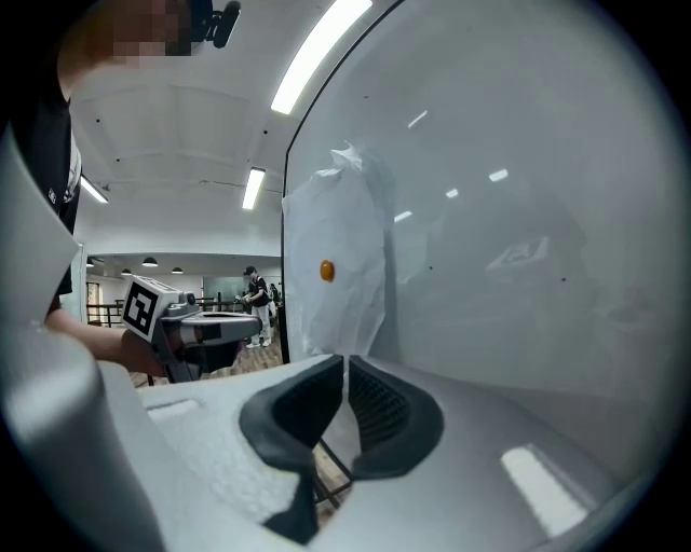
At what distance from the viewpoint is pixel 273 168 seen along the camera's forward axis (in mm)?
2791

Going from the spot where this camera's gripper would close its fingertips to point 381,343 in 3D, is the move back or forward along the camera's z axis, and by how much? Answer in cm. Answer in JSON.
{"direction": "forward", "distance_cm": 3.9}

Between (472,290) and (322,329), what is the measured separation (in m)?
0.21

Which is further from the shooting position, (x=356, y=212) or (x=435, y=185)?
(x=356, y=212)

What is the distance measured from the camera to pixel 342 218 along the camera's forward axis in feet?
0.66

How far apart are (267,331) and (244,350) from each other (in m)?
0.65

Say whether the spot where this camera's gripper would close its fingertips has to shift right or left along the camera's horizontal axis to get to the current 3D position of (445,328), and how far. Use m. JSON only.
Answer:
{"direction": "right", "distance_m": 0.074}

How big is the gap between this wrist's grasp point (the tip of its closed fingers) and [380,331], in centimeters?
5.7

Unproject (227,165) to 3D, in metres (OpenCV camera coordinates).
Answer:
(-2.353, -2.155, 2.425)

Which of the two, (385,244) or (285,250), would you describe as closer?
(385,244)

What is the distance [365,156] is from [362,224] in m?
0.08

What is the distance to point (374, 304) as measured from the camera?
15.3cm

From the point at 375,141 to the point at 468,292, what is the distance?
0.18 m

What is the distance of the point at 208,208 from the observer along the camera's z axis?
3.07m

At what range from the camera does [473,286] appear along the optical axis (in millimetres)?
84

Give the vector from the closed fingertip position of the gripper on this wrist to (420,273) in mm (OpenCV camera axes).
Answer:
(62, -54, 8)

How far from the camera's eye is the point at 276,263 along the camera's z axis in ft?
14.83

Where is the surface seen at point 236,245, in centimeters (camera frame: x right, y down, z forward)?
(-270.1, -72.2, 354.5)

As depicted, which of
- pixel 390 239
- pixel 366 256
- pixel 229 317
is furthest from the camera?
pixel 229 317

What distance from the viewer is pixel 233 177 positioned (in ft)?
9.02

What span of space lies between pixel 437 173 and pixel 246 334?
0.902 ft

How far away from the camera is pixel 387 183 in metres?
0.14

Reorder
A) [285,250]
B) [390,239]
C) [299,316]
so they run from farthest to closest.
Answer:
[285,250]
[299,316]
[390,239]

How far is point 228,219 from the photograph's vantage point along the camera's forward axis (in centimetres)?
337.6

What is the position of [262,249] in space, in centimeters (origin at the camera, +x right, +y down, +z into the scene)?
(-215.2, -64.2, 389.6)

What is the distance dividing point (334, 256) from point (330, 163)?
156 millimetres

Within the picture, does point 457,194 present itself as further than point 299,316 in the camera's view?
No
